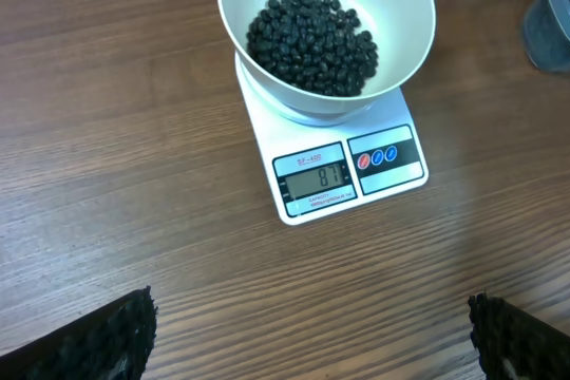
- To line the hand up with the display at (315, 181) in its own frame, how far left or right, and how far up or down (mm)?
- 6 mm left and 57 mm down.
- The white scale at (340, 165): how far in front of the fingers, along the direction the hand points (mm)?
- Around 226 mm.
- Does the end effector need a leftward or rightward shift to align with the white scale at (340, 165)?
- Right.
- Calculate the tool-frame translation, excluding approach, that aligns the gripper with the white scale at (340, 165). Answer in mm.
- 17 mm right and 47 mm down.
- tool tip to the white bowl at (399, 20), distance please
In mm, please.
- Around 288 mm.
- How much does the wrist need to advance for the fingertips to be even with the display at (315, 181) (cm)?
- Around 21.3 cm.
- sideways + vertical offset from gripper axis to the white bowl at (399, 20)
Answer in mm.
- 69 mm right and 75 mm up.
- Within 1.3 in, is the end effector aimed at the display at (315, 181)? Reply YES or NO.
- NO.
